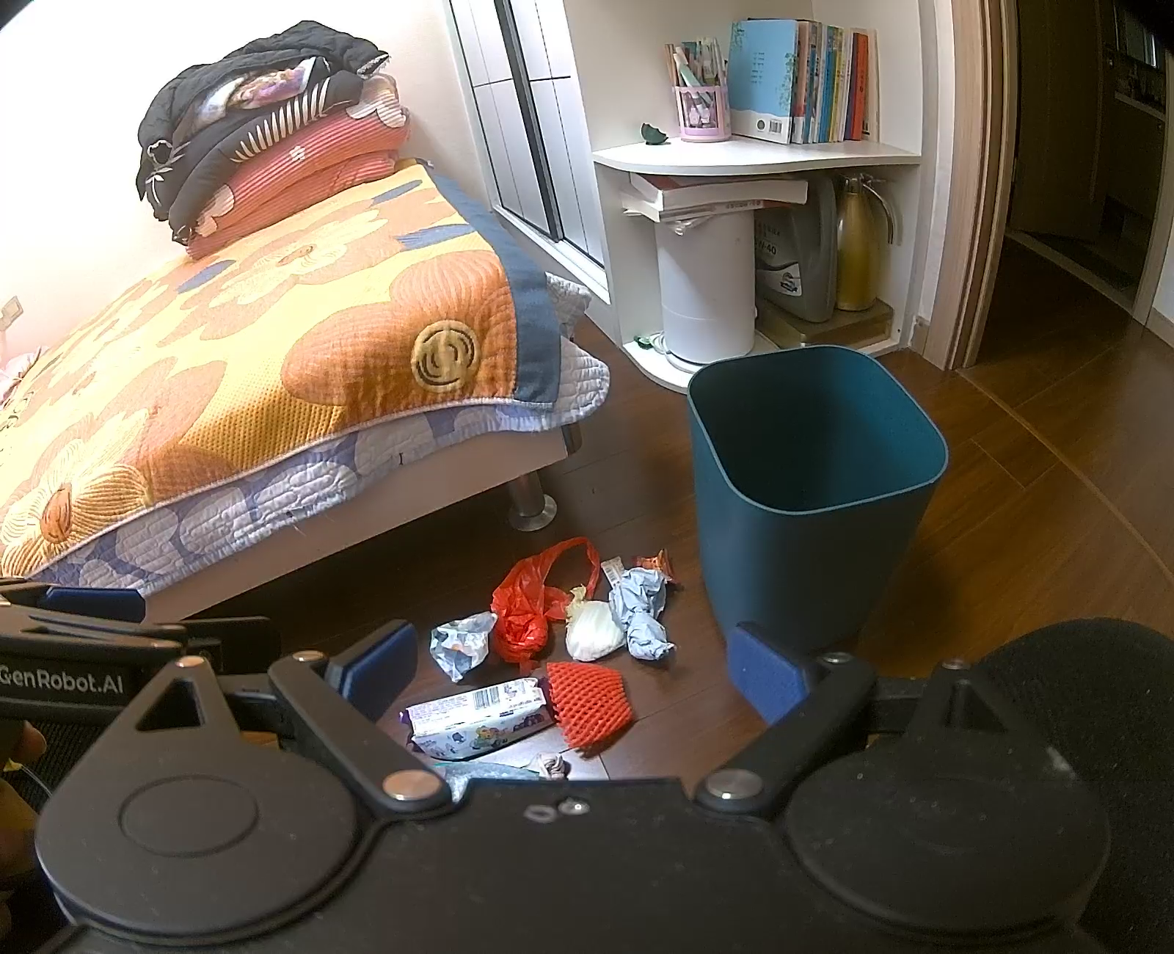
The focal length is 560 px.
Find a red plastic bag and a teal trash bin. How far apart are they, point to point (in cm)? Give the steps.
Red plastic bag: pixel (523, 604), depth ≈ 57.8 cm
Teal trash bin: pixel (817, 459), depth ≈ 54.8 cm
Difference in the image plane ≈ 35.0 cm
Depth difference = 57.8 - 54.8 = 3.0 cm
Straight-line distance = sqrt(difference in the image plane^2 + depth difference^2) = sqrt(35.0^2 + 3.0^2) = 35.1 cm
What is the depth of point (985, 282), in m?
0.663
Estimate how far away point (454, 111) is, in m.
1.261
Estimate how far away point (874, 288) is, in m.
0.795
